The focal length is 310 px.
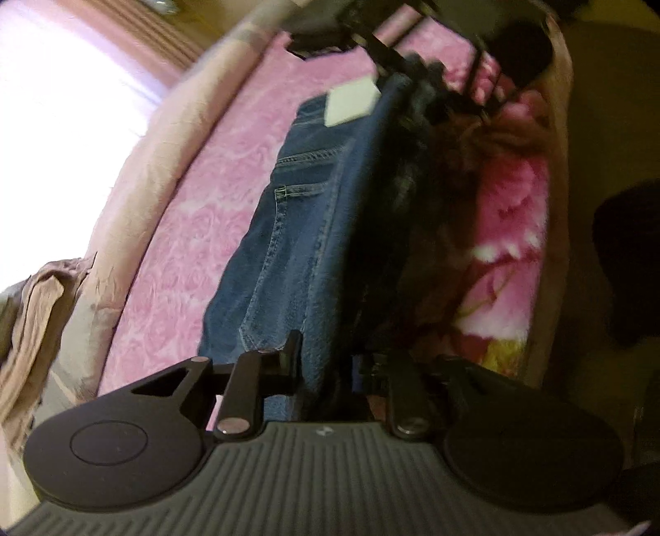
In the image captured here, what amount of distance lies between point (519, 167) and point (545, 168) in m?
0.025

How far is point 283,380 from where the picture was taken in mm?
100

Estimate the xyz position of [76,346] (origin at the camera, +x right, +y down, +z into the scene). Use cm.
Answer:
(-66.6, 19.6, 58.7)

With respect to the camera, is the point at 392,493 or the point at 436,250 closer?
the point at 392,493

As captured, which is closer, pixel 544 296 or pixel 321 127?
pixel 544 296

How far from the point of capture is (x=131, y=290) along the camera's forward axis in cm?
65.8

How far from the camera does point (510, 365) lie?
0.552ft

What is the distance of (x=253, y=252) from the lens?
1.006ft

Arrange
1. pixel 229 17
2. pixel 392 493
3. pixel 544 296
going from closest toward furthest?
pixel 392 493, pixel 544 296, pixel 229 17

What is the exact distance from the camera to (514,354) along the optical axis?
0.170 metres

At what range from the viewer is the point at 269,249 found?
29.8cm

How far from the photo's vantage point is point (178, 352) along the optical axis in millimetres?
424

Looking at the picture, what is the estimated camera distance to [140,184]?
2.221 ft

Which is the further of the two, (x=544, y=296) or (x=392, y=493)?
(x=544, y=296)

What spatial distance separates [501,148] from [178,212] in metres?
0.658

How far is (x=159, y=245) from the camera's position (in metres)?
0.644

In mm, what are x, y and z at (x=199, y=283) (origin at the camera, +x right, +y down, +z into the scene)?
(-212, 19, 469)

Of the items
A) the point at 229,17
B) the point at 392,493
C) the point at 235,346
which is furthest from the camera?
the point at 229,17

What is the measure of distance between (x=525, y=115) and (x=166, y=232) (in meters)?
0.710

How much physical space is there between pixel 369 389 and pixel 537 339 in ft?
0.494

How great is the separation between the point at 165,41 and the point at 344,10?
1.893 meters

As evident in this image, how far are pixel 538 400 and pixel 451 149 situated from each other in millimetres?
255

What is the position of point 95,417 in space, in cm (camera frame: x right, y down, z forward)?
(-5.7, 3.5, 5.3)
